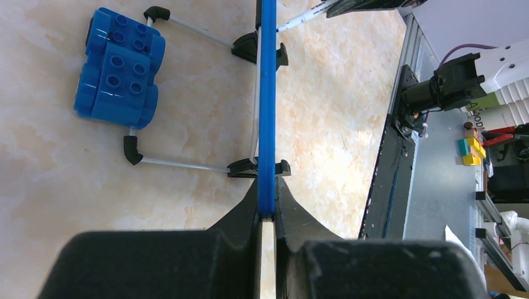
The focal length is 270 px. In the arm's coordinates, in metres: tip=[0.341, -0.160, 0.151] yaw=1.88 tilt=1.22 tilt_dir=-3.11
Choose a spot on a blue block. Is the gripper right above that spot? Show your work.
Blue block: pixel (116, 96)
Spot straight below the gripper: (182, 199)
Gap right in the image: about -0.072 m
Gap up in the image: about 0.071 m
Image right, in the arm's axes = (cos(yaw), sin(yaw)) = (cos(1.88), sin(1.88)) = (-0.304, 0.953)
Image up, in the arm's axes = (-sin(yaw), cos(yaw)) = (-0.953, -0.304)
Move = gap right * image right + gap up * image up = -0.072 * (-0.304, 0.953) + 0.071 * (-0.953, -0.304) = (-0.046, -0.090) m
Goal = tip + move = (0.341, -0.160) + (-0.046, -0.090) = (0.295, -0.250) m
Distance to move = sqrt((-0.046)^2 + (-0.090)^2) = 0.101 m
Lined up (within 0.02 m)? 0.101 >= 0.02, so no
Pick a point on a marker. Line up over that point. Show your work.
Marker: pixel (302, 18)
Spot straight below the gripper: (182, 199)
Gap right in the image: about 0.079 m
Gap up in the image: about 0.185 m
Image right, in the arm's axes = (cos(yaw), sin(yaw)) = (cos(1.88), sin(1.88)) = (-0.304, 0.953)
Image up, in the arm's axes = (-sin(yaw), cos(yaw)) = (-0.953, -0.304)
Move = gap right * image right + gap up * image up = 0.079 * (-0.304, 0.953) + 0.185 * (-0.953, -0.304) = (-0.200, 0.019) m
Goal = tip + move = (0.341, -0.160) + (-0.200, 0.019) = (0.141, -0.141) m
Distance to move = sqrt((-0.200)^2 + 0.019^2) = 0.201 m
Lined up before the move (within 0.02 m)? 0.201 >= 0.02, so no
